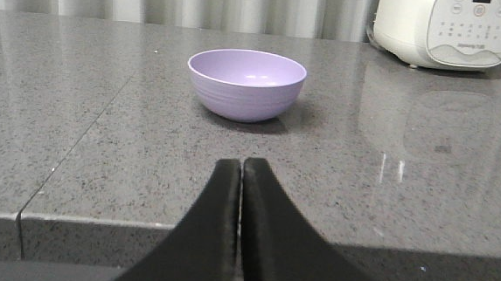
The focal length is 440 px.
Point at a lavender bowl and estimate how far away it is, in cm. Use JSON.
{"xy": [242, 73], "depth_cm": 54.8}
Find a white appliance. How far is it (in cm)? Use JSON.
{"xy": [448, 15], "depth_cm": 68.7}
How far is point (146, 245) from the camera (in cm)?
31.1
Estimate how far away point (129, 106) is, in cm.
50.1
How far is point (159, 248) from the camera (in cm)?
7.5
